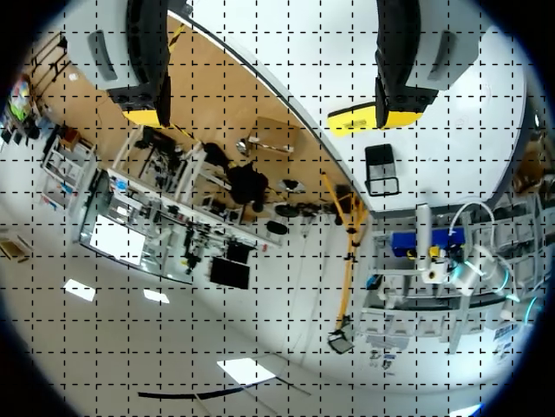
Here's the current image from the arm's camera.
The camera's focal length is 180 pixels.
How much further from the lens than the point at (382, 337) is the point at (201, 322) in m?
1.81 m
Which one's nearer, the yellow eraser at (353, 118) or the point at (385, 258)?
The yellow eraser at (353, 118)
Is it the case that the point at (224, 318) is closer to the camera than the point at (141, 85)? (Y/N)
N
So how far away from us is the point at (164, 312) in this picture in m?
2.88 m
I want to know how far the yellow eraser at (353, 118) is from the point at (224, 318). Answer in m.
4.62 m
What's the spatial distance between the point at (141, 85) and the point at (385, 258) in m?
2.54 m
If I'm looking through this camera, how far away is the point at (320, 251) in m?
2.78 m
